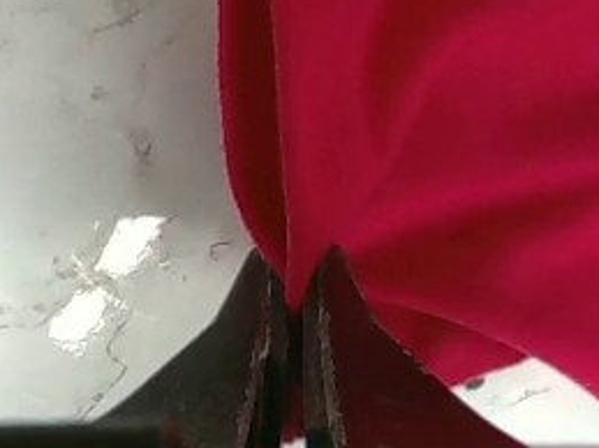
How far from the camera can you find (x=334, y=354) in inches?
3.85

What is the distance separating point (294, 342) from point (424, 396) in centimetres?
2.2

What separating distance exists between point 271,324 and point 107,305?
2.49 inches

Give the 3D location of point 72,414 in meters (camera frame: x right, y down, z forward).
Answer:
(-0.042, 0.036, 0.173)

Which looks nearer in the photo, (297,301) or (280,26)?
(297,301)

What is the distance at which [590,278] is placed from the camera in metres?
0.185

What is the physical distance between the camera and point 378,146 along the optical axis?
160 mm

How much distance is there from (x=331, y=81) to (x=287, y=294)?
4.6 cm

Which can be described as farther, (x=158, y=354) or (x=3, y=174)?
(x=158, y=354)

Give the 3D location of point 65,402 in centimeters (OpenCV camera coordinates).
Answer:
(-4.3, 3.3, 17.1)

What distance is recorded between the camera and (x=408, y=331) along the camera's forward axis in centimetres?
17.9

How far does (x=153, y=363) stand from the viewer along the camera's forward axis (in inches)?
6.77

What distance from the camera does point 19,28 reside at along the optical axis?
13.6 cm

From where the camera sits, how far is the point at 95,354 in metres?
0.168

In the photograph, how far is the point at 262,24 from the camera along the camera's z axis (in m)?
0.146

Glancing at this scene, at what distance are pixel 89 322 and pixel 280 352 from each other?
2.81 inches

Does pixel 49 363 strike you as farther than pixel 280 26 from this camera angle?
Yes

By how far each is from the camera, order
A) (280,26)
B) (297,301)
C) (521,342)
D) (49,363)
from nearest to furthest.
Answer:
(297,301) < (280,26) < (49,363) < (521,342)

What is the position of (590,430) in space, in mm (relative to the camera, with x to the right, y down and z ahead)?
(67, 48, 212)

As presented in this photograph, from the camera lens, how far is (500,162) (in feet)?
0.551

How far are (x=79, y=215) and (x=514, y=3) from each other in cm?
8.3

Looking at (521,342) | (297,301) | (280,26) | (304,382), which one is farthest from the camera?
(521,342)
